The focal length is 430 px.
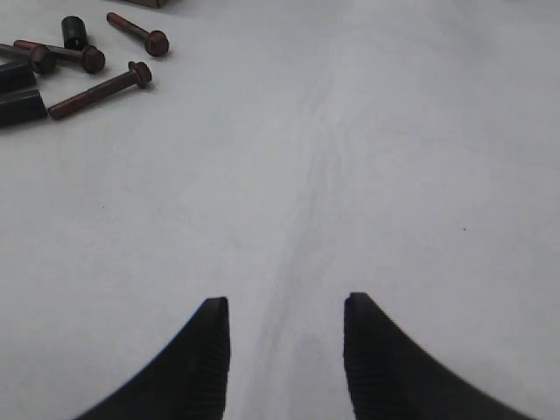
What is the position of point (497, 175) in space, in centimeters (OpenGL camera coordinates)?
(14.7, 1.1, -30.1)

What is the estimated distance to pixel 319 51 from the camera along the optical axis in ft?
1.25

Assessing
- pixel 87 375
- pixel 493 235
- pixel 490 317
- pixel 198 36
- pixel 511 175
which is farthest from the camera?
pixel 198 36

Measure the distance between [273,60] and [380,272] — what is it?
207mm

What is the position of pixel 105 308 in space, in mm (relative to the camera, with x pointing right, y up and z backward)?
(-89, -57, -212)

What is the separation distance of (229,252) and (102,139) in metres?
0.12

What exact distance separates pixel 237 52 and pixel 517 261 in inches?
10.37

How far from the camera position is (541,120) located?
34.7cm

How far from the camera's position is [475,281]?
9.62 inches

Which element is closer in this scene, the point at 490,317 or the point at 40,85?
the point at 490,317

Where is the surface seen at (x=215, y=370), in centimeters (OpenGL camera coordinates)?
(-1.6, -4.0, -9.6)

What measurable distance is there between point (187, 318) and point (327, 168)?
13.4 centimetres

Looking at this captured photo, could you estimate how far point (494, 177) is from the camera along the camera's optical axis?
300mm

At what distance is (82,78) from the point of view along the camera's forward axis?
322 mm

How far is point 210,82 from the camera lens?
0.34 meters

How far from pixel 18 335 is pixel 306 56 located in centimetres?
28.9

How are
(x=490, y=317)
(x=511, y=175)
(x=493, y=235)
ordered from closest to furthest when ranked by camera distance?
(x=490, y=317), (x=493, y=235), (x=511, y=175)

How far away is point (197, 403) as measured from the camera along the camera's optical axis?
0.258ft

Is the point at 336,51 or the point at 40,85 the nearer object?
the point at 40,85

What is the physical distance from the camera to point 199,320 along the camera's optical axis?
0.10 meters

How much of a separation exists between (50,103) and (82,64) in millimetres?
40

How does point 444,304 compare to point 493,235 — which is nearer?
point 444,304

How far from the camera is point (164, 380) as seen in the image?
0.251ft
